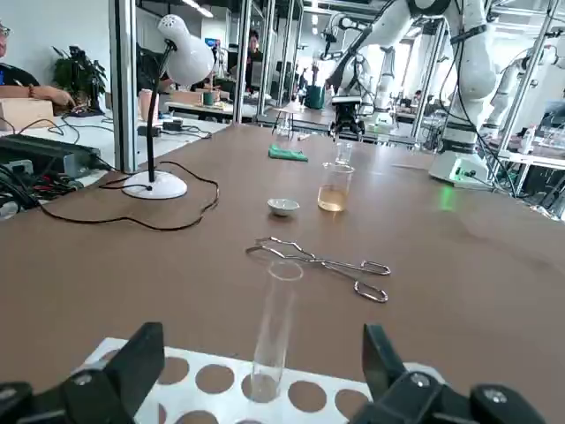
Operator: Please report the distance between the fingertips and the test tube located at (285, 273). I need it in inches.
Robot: I estimate 3.2 inches.
